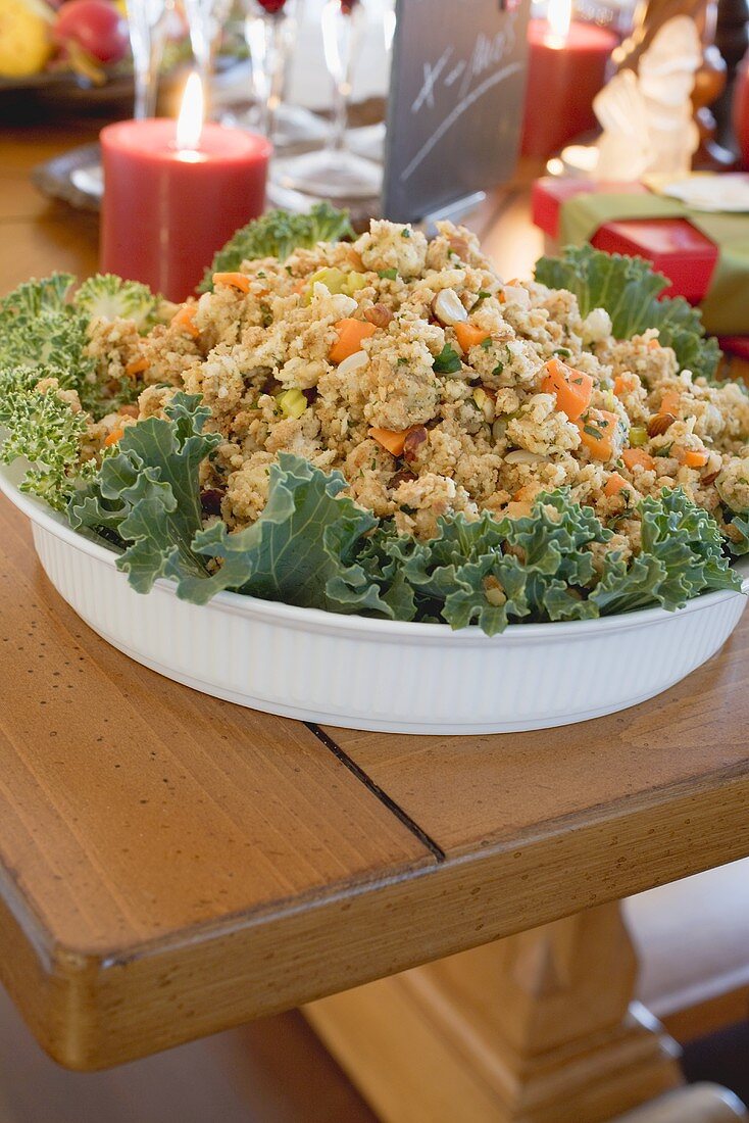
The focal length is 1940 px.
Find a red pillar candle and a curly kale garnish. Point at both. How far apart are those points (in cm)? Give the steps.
Red pillar candle: at (176, 200), depth: about 92.7 cm
Curly kale garnish: at (152, 494), depth: about 63.0 cm
Gap in the image plane: about 15.3 cm
Depth gap = 92.7 - 63.0 = 29.7 cm
Total distance = sqrt(gap in the image plane^2 + depth gap^2) = sqrt(15.3^2 + 29.7^2) = 33.4 cm
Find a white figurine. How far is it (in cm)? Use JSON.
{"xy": [651, 108], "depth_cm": 114.6}
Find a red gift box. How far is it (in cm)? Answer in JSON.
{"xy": [636, 236], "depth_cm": 96.9}
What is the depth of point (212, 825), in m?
0.616
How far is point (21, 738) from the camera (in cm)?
64.0
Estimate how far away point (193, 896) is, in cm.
59.1
